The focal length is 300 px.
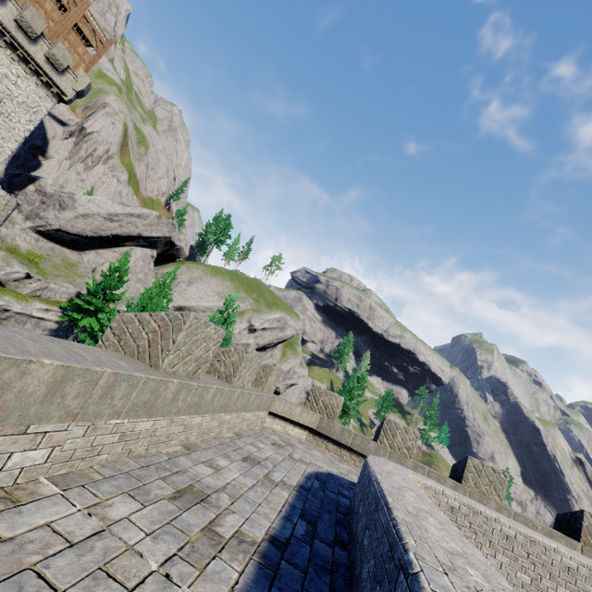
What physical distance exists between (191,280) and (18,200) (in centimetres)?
2071

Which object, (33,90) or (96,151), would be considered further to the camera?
(96,151)

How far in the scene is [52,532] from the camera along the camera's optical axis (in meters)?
2.23

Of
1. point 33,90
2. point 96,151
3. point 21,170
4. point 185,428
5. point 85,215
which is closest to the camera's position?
point 185,428

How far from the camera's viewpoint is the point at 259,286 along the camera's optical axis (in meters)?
58.7

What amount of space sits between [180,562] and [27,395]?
6.09ft

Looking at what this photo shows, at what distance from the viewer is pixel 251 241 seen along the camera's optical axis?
7556cm

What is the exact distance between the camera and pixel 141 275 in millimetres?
40219

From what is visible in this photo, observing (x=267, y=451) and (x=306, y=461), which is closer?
(x=267, y=451)

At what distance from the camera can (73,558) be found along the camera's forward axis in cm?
207

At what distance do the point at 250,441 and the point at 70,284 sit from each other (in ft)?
118

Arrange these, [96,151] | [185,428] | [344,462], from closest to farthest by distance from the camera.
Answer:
1. [185,428]
2. [344,462]
3. [96,151]

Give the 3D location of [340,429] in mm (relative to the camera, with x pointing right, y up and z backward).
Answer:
(1678, -4999, -11070)

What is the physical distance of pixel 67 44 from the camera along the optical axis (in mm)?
26906

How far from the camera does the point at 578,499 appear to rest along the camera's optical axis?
71.5 m

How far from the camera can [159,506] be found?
311 cm

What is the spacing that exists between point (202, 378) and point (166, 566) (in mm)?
3250

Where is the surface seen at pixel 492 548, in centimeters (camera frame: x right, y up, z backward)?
(414, -533, -623)

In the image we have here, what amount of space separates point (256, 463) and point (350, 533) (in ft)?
7.10

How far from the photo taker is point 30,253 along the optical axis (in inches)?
1248

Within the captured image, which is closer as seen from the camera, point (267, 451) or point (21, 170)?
point (267, 451)

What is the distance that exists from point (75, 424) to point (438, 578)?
3.23 m

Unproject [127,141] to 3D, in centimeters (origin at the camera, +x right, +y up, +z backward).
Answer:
(-3326, 3034, -5831)
